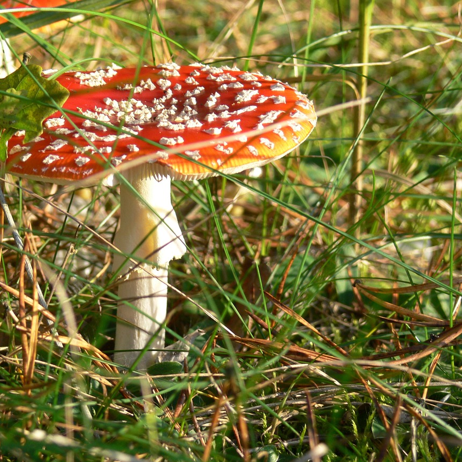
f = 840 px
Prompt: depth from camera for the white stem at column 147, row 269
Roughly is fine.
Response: 33 cm.

